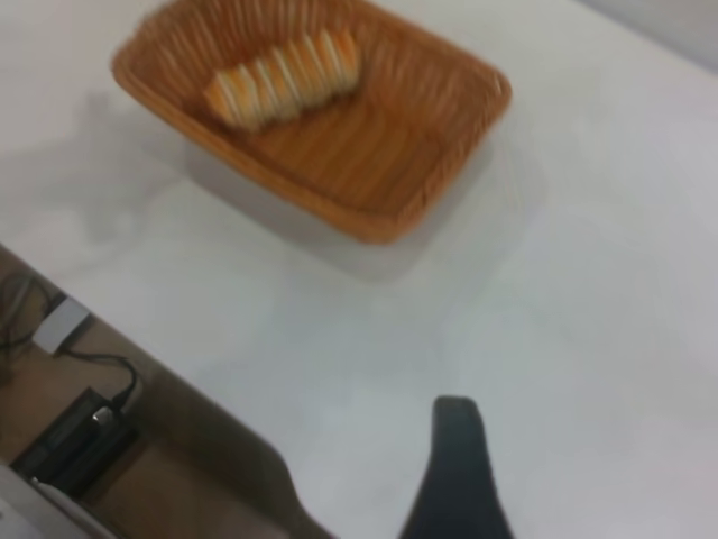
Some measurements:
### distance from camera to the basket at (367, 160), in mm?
Roughly 621 mm.

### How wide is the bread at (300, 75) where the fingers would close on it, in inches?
2.3 in or so.

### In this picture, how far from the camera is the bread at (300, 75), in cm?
The bread at (300, 75) sits about 59.6 cm away.

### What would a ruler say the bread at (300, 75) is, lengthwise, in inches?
5.6 in end to end.

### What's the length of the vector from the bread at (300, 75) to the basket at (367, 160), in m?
About 0.094 m, straight-line.

